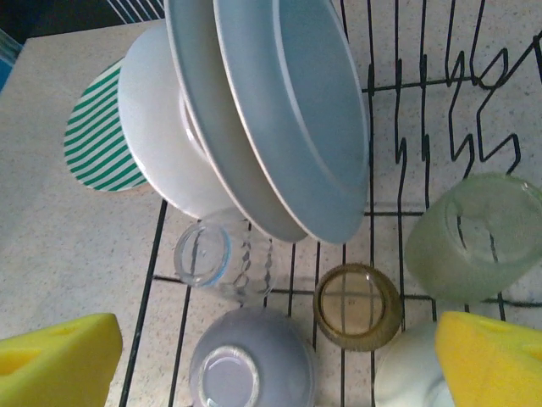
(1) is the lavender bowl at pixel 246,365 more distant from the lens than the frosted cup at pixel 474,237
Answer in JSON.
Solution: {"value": true}
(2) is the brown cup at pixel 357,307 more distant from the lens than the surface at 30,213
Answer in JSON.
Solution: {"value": false}
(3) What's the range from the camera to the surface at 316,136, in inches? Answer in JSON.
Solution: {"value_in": 9.1}
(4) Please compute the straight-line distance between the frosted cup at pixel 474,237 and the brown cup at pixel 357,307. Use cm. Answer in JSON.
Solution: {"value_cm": 8.4}
